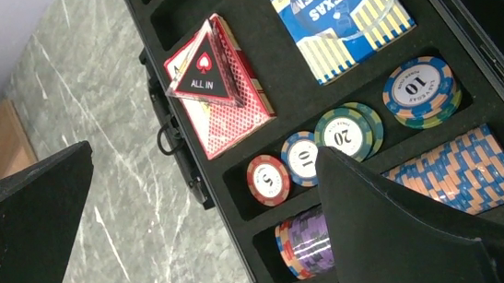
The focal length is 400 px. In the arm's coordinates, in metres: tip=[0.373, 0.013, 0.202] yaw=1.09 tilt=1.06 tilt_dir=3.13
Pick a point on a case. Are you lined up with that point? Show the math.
Case: pixel (472, 30)
Spot straight below the gripper: (351, 134)
Gap right in the picture ≈ 0.071 m
Gap up in the picture ≈ 0.058 m
Picture right, in the arm's axes = (cos(yaw), sin(yaw)) = (cos(1.09), sin(1.09)) = (0.462, 0.887)
Picture up, in the arm's axes = (-sin(yaw), cos(yaw)) = (-0.887, 0.462)
Move = gap right × picture right + gap up × picture up = 0.071 × (0.462, 0.887) + 0.058 × (-0.887, 0.462) = (-0.019, 0.090) m
Target = tip + move = (0.373, 0.013) + (-0.019, 0.090) = (0.354, 0.103) m
Length of the move = √((-0.019)² + 0.090²) = 0.092 m
Lined up (within 0.02 m)? 0.092 ≥ 0.02, so no
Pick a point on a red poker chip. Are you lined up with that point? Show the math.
Red poker chip: pixel (268, 180)
Spot straight below the gripper: (351, 134)
Gap right in the picture ≈ -0.065 m
Gap up in the picture ≈ -0.038 m
Picture right, in the arm's axes = (cos(yaw), sin(yaw)) = (cos(1.09), sin(1.09)) = (0.462, 0.887)
Picture up, in the arm's axes = (-sin(yaw), cos(yaw)) = (-0.887, 0.462)
Move = gap right × picture right + gap up × picture up = -0.065 × (0.462, 0.887) + (-0.038) × (-0.887, 0.462) = (0.004, -0.075) m
Target = tip + move = (0.373, 0.013) + (0.004, -0.075) = (0.377, -0.062) m
Length of the move = √(0.004² + (-0.075)²) = 0.075 m
Lined up (within 0.02 m)? 0.075 ≥ 0.02, so no
